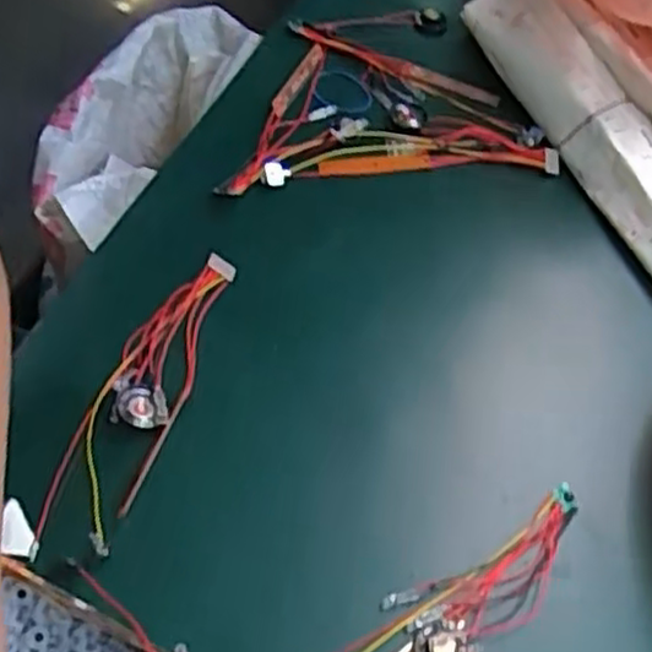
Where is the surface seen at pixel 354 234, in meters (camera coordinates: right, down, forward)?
(0.020, -0.059, 0.551)

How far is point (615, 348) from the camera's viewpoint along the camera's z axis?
537mm

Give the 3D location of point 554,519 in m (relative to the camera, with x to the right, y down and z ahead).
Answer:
(0.125, 0.105, 0.452)

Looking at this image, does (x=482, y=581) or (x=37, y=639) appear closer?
(x=37, y=639)

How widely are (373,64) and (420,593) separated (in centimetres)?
41.5

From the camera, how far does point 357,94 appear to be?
2.083 feet

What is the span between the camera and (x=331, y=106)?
629 millimetres

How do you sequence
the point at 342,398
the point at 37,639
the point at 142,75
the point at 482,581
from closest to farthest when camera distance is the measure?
1. the point at 37,639
2. the point at 482,581
3. the point at 342,398
4. the point at 142,75

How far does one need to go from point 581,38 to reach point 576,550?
390mm

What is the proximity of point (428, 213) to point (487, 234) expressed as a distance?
0.042 meters

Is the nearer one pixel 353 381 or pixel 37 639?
pixel 37 639

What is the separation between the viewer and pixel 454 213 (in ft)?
1.875

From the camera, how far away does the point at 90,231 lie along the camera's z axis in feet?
2.068

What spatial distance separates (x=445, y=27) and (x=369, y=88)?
10.1cm

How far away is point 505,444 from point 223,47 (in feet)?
1.530

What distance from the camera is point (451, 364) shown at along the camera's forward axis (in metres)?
0.519

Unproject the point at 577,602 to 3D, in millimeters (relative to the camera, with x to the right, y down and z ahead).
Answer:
(161, 176, 525)

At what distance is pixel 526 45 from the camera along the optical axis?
2.141ft

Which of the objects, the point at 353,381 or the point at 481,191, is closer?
the point at 353,381

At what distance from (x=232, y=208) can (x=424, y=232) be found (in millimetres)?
127

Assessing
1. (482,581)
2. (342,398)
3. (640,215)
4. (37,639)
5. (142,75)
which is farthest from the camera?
(142,75)

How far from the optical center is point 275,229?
551mm

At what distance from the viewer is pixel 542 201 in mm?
584
